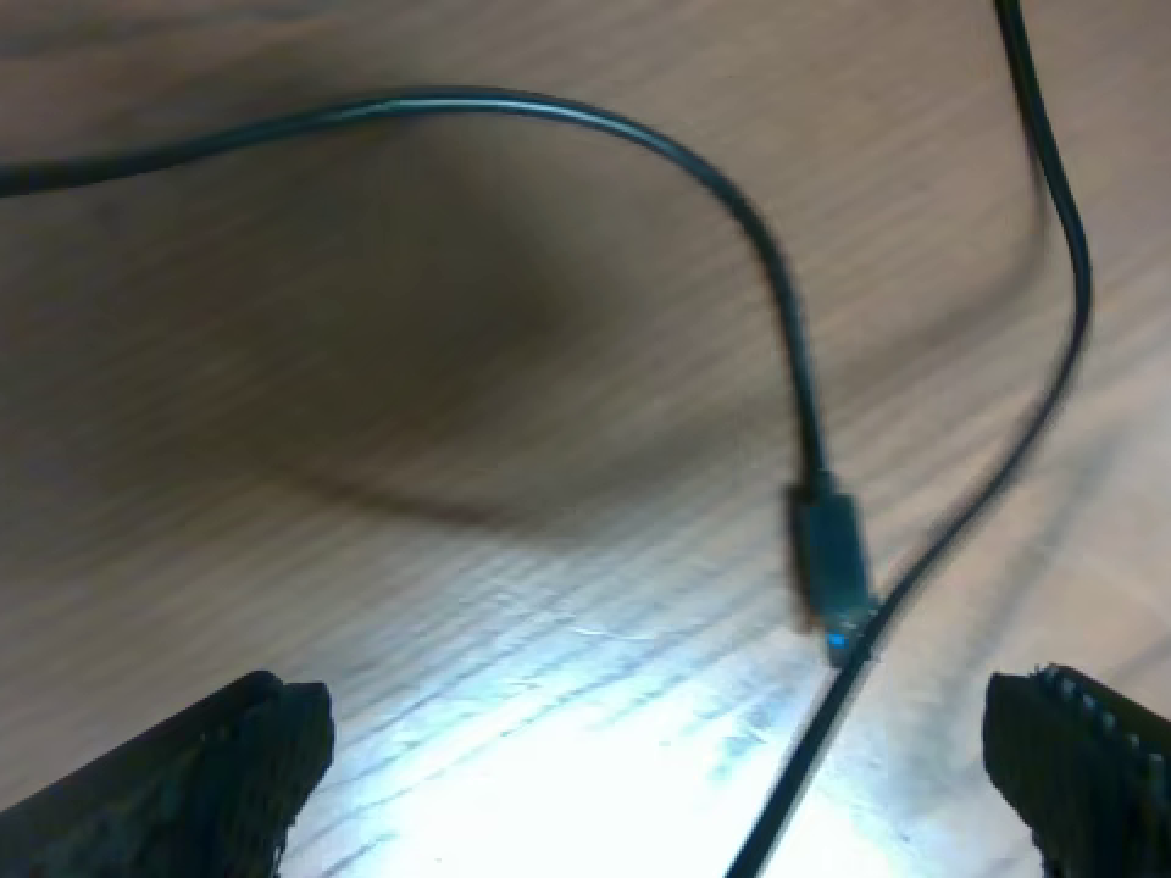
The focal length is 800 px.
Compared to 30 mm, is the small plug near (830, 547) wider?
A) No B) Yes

A

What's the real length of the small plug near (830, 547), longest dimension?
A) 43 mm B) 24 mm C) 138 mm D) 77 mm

A

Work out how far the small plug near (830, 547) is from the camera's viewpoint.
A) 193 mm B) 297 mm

A

